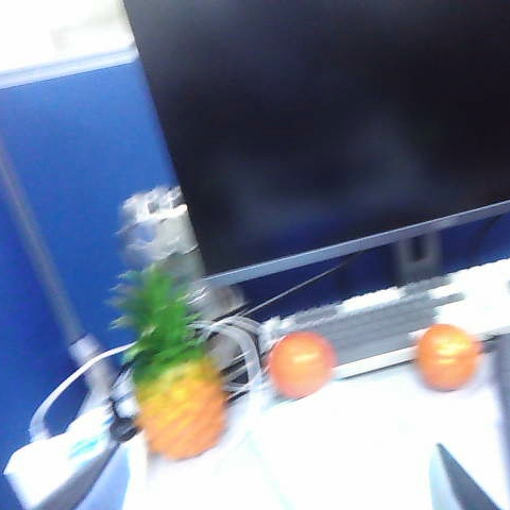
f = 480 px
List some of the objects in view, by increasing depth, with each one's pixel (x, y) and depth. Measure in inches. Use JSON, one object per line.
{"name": "pineapple", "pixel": [180, 395], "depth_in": 20.7}
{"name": "orange fruit", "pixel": [301, 363], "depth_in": 21.7}
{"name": "orange fruit", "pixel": [447, 356], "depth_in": 21.9}
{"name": "white cable", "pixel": [37, 429], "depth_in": 22.9}
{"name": "white cable", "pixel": [254, 383], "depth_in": 25.3}

